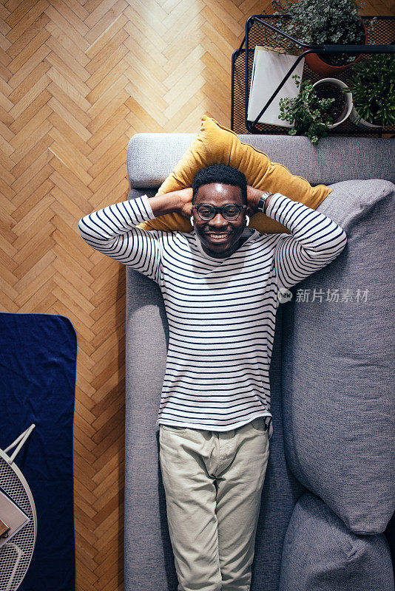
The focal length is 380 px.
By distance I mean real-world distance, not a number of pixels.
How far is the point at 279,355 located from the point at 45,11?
199 centimetres

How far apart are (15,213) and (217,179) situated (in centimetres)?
113

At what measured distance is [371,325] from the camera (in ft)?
4.04

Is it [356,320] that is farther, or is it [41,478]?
[41,478]

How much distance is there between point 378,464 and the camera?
1.23m

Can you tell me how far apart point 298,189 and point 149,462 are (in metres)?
1.16

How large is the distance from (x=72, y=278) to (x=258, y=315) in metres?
0.99

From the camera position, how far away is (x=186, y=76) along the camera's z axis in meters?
1.89

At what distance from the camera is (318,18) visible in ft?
4.66

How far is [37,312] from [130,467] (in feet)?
2.90

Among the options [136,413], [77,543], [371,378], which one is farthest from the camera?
[77,543]

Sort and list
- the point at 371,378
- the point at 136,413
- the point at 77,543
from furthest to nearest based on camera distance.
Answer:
the point at 77,543, the point at 136,413, the point at 371,378

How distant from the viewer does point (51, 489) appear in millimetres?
1693

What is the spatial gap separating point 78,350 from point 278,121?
4.55 ft

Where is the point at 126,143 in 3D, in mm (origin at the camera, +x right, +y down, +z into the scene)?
(-354, -753, 1881)

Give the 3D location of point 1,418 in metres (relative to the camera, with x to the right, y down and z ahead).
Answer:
(-0.87, 0.55, 1.70)

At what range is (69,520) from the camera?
5.56 ft

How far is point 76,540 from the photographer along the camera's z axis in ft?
5.69

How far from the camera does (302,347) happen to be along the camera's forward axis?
1.40 m

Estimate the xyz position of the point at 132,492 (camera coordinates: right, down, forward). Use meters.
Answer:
(-0.25, 0.74, 1.42)

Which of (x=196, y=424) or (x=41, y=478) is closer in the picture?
(x=196, y=424)

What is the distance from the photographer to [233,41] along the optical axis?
1.90 meters
